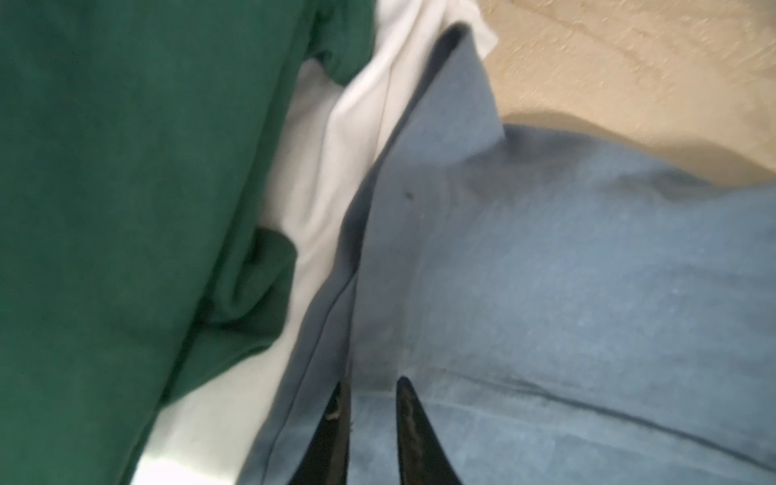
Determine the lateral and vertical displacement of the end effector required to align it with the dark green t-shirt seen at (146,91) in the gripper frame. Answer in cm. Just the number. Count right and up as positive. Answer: -5.7, 8.7
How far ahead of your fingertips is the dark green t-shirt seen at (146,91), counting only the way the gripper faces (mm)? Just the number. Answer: 16
